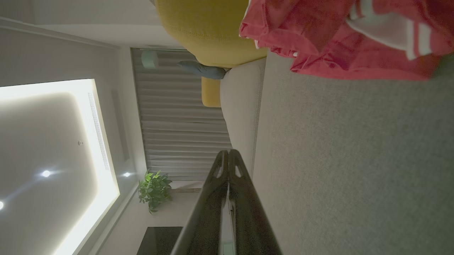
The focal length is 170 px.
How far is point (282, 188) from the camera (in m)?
0.268
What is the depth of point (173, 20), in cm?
47.7
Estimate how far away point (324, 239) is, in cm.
17.8
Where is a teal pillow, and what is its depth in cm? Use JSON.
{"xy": [213, 73], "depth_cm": 182.1}
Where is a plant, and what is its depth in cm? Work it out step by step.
Location: (155, 188)
Edge pixels: (144, 176), (164, 201)
Size in the image = sqrt((164 - 144)^2 + (201 - 176)^2) = 32 px
True size: about 65.0 cm
Depth = focal length * true size / size in the image = 170 * 65.0 / 32 = 345.3 cm
